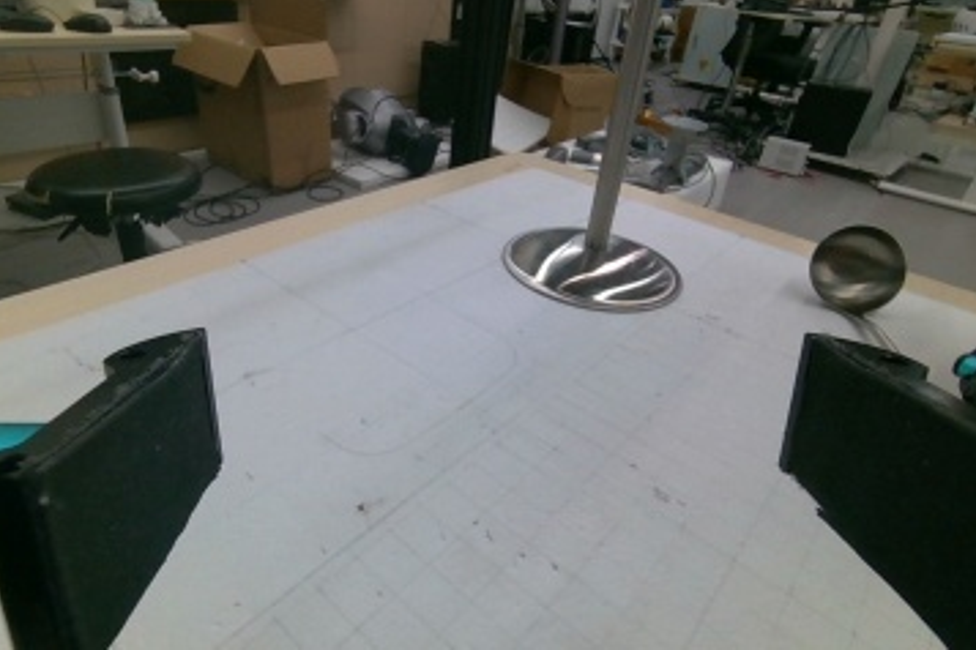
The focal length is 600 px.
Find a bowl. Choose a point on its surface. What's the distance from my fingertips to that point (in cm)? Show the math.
Where the fingertips would meet: at (491, 361), depth: about 11.4 cm
Bowl: at (857, 266), depth: about 47.8 cm
Forward = object depth - fingertip depth = 47.8 - 11.4 = 36.4 cm
Right of the fingertips: about 32.8 cm
Down from the fingertips: about -5.3 cm
Distance = sqrt(forward^2 + right^2 + down^2) = sqrt(36.4^2 + 32.8^2 + (-5.3)^2) = 49.3 cm
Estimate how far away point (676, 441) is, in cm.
32.9
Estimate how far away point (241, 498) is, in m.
0.273
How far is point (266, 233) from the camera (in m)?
0.519
